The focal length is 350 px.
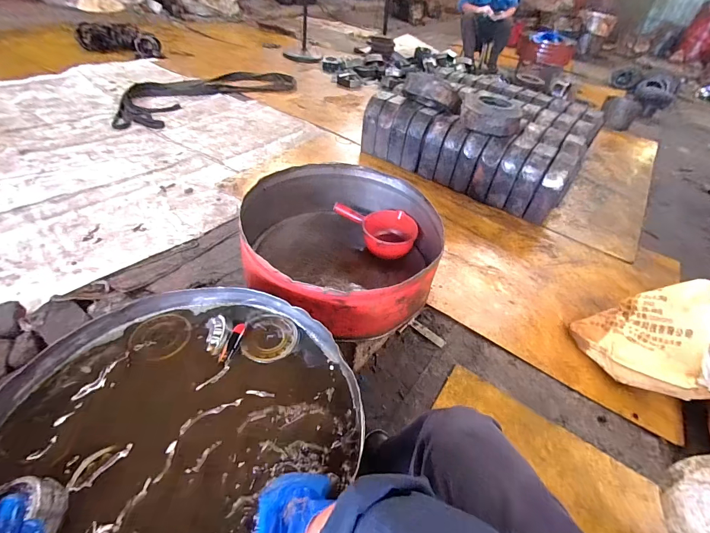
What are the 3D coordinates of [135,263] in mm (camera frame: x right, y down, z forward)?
(-746, -9, 1191)

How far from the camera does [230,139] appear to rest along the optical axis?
5.994ft

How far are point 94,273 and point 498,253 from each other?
1454 mm

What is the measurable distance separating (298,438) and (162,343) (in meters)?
0.314

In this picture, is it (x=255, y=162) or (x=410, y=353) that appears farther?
(x=255, y=162)

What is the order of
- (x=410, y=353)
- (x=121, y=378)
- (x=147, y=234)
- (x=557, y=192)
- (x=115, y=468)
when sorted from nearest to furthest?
(x=115, y=468)
(x=121, y=378)
(x=410, y=353)
(x=147, y=234)
(x=557, y=192)

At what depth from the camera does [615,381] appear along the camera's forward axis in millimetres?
1019

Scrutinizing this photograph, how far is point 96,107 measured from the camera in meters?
1.840

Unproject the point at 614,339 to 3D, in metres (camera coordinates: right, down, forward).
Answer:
(0.803, 0.227, 1.063)

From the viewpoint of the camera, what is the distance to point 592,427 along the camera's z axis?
929mm

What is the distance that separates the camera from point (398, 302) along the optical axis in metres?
0.823

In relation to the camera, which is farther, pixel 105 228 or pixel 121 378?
pixel 105 228

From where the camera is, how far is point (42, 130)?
1.630m

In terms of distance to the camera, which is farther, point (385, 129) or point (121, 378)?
point (385, 129)

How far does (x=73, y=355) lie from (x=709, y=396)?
56.92 inches

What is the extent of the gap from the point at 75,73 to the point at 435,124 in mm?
1977

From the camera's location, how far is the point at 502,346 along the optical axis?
3.586 feet

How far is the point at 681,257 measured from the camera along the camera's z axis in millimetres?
1480

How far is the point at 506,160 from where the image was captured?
1.517 m

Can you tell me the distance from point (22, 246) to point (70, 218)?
17.9 centimetres

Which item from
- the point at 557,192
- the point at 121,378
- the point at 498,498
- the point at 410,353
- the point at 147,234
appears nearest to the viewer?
the point at 498,498

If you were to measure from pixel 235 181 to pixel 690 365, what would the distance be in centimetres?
172.9

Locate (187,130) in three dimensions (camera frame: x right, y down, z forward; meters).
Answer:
(-0.882, -0.720, 1.845)
